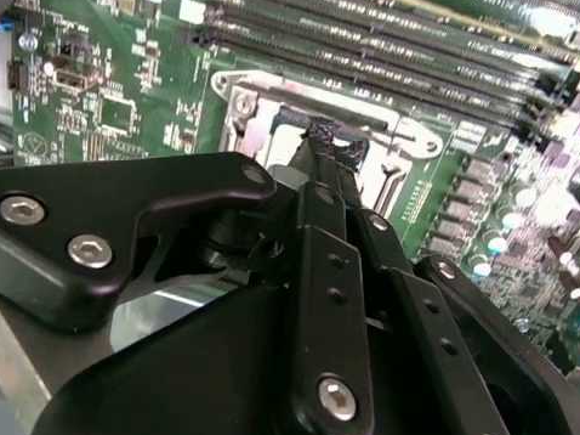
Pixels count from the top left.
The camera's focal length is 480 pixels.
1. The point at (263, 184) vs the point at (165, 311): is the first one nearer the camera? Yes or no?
yes
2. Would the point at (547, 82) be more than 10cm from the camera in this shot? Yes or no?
yes
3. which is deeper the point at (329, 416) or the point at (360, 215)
the point at (360, 215)
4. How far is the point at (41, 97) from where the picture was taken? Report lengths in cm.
approx. 22.0cm
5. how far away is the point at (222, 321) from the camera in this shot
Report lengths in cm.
approx. 7.7cm
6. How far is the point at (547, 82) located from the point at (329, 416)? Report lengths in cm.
approx. 17.2cm
